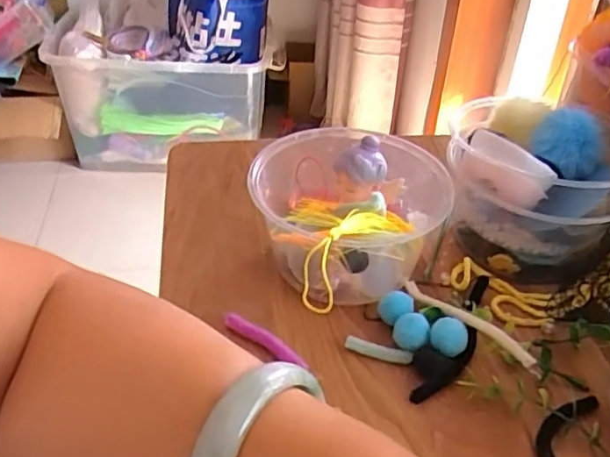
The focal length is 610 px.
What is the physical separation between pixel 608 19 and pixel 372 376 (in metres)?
0.30

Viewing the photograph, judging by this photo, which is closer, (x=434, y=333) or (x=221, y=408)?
(x=221, y=408)

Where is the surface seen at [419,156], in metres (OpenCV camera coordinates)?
(0.071, -0.045, 0.370)

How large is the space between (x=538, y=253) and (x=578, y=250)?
0.083 ft

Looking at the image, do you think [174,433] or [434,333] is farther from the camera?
[434,333]

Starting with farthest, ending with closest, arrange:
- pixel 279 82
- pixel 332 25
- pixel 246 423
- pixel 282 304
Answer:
pixel 279 82 → pixel 332 25 → pixel 282 304 → pixel 246 423

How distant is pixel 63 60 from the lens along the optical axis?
4.625 ft

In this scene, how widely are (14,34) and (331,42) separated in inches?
29.25

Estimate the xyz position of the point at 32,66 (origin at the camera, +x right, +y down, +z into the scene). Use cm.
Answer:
(-66.9, -40.1, 153.6)

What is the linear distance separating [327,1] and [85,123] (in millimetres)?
681

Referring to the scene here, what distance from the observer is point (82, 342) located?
9.76 inches

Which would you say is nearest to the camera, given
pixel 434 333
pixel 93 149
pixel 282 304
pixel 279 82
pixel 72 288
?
pixel 72 288

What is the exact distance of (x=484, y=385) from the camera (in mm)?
300

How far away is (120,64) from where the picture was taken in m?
1.45

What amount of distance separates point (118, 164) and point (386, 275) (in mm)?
1382

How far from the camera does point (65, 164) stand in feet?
5.35

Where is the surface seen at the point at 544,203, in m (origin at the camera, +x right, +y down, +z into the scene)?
(0.139, -0.015, 0.342)

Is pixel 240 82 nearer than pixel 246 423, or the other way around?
pixel 246 423

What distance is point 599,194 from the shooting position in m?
0.32

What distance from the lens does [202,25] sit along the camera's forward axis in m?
1.40

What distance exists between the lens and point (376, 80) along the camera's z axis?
1.40 metres

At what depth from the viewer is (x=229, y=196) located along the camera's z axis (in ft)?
1.38

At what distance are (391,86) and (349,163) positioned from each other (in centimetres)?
110.5
